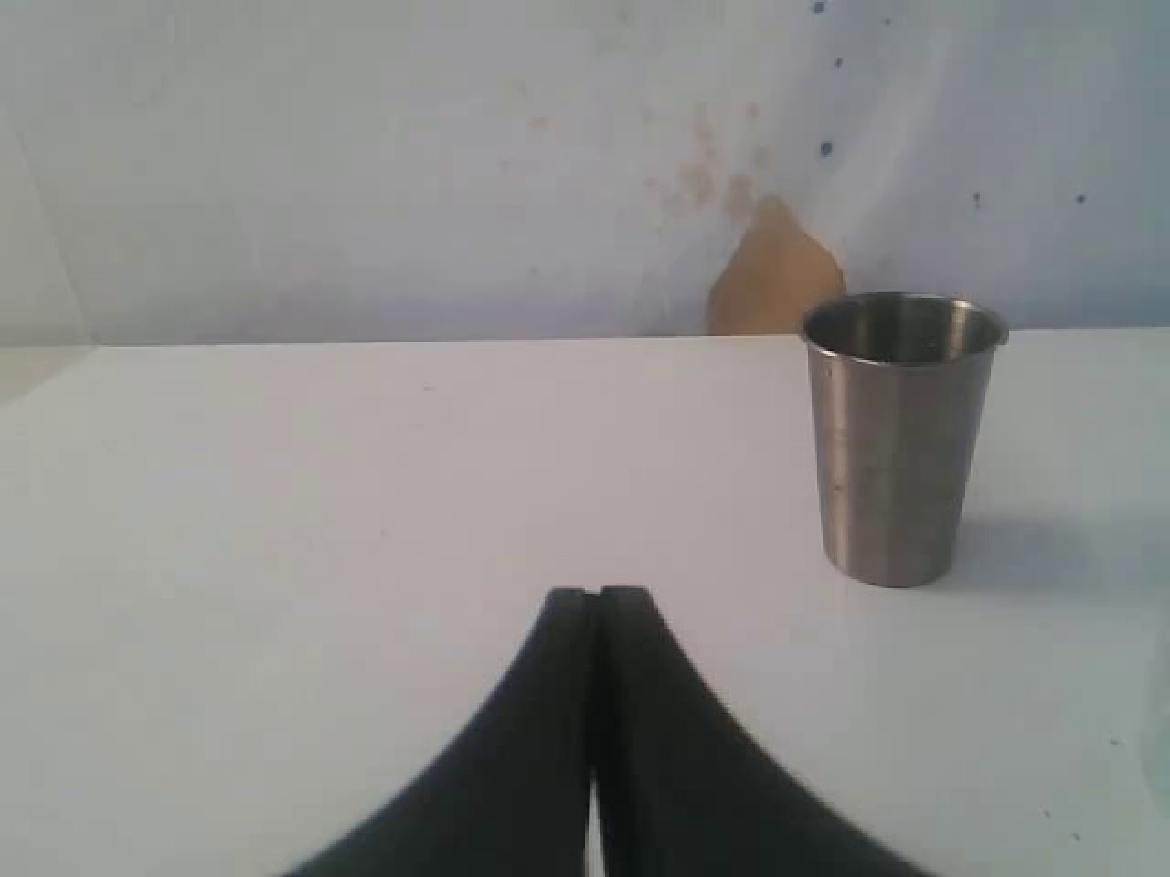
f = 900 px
Input: What would the steel tumbler @ (900, 435) measure tip to tip (cm)? Leave out the unit.
Output: 13.8
Input: 10 centimetres of clearance, enough for the steel tumbler @ (900, 435)? True or false?
Output: true
